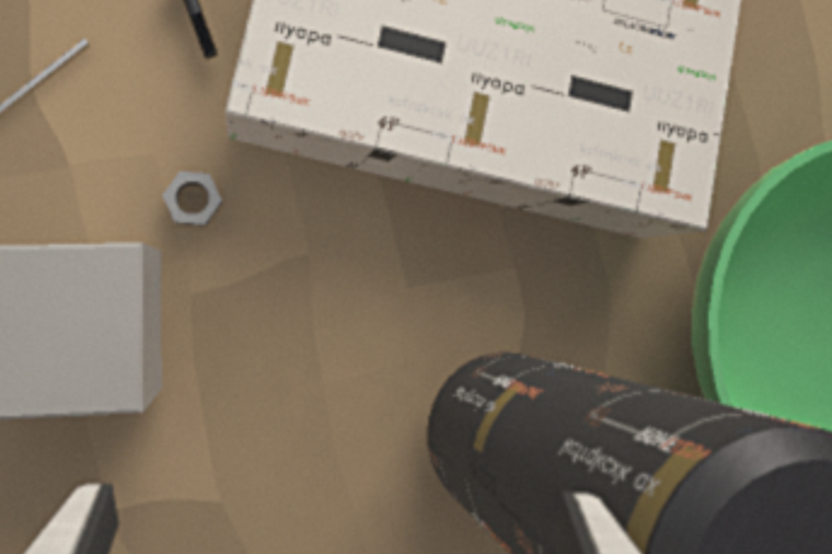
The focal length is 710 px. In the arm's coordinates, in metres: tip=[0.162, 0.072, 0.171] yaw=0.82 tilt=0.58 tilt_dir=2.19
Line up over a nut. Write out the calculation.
Nut: at (180, 185)
Spot straight below the gripper: (286, 385)
Offset right in the picture ≈ -0.036 m
Offset up in the picture ≈ 0.064 m
Picture right, in the arm's axes = (cos(yaw), sin(yaw)) = (cos(0.82), sin(0.82)) = (0.682, 0.731)
Picture up, in the arm's axes = (-sin(yaw), cos(yaw)) = (-0.731, 0.682)
Move = offset right * picture right + offset up * picture up = -0.036 * (0.682, 0.731) + 0.064 * (-0.731, 0.682) = (-0.071, 0.017) m
New position = tip + move = (0.162, 0.072) + (-0.071, 0.017) = (0.091, 0.089) m
Length of the move = sqrt((-0.071)^2 + 0.017^2) = 0.073 m
Lined up already (within 0.02 m)? 0.073 >= 0.02, so no
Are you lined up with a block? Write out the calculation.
Block: at (61, 330)
Spot straight below the gripper: (286, 385)
Offset right in the picture ≈ -0.061 m
Offset up in the picture ≈ 0.020 m
Picture right, in the arm's axes = (cos(yaw), sin(yaw)) = (cos(0.82), sin(0.82)) = (0.682, 0.731)
Picture up, in the arm's axes = (-sin(yaw), cos(yaw)) = (-0.731, 0.682)
Move = offset right * picture right + offset up * picture up = -0.061 * (0.682, 0.731) + 0.020 * (-0.731, 0.682) = (-0.056, -0.031) m
New position = tip + move = (0.162, 0.072) + (-0.056, -0.031) = (0.106, 0.041) m
Length of the move = sqrt((-0.056)^2 + (-0.031)^2) = 0.064 m
Lined up (within 0.02 m)? 0.064 >= 0.02, so no
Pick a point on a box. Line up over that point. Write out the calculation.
Box: at (497, 1)
Spot straight below the gripper: (286, 385)
Offset right in the picture ≈ 0.059 m
Offset up in the picture ≈ 0.119 m
Picture right, in the arm's axes = (cos(yaw), sin(yaw)) = (cos(0.82), sin(0.82)) = (0.682, 0.731)
Picture up, in the arm's axes = (-sin(yaw), cos(yaw)) = (-0.731, 0.682)
Move = offset right * picture right + offset up * picture up = 0.059 * (0.682, 0.731) + 0.119 * (-0.731, 0.682) = (-0.047, 0.124) m
New position = tip + move = (0.162, 0.072) + (-0.047, 0.124) = (0.115, 0.196) m
Length of the move = sqrt((-0.047)^2 + 0.124^2) = 0.133 m
Lined up already (within 0.02 m)? 0.133 >= 0.02, so no
